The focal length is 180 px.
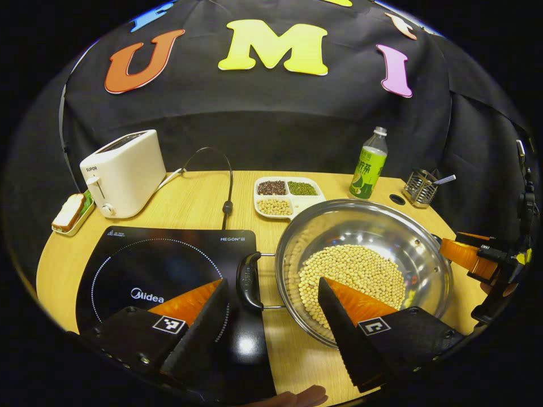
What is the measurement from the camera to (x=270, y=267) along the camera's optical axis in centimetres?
23.5

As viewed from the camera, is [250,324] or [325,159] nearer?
[250,324]

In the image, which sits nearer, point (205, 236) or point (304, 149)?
point (205, 236)

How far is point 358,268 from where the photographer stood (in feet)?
0.72

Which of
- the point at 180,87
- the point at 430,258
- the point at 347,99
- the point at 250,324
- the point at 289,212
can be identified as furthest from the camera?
the point at 347,99

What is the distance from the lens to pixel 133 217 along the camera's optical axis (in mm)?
301

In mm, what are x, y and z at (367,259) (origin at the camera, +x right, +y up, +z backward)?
(143, -95, -232)

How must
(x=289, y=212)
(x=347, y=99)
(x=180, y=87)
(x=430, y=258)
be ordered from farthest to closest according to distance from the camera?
(x=347, y=99) → (x=180, y=87) → (x=289, y=212) → (x=430, y=258)

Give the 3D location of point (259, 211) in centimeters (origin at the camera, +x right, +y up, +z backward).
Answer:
(-2.1, -1.7, -32.1)

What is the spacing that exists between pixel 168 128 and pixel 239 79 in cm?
27.6

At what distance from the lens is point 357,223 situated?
0.866ft

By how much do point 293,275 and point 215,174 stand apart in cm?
37.8

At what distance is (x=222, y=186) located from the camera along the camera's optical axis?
421 mm

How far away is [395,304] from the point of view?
16.2 centimetres

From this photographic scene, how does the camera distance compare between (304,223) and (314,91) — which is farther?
(314,91)

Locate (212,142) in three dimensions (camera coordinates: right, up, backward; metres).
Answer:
(-0.186, 0.218, -0.515)

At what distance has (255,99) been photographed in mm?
461

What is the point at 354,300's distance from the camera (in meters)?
0.10

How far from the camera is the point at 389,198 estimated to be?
1.347 feet

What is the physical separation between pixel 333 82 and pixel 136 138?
22.65 inches

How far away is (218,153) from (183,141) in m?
0.13

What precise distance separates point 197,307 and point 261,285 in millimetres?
128

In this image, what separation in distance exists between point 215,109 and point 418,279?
25.93 inches
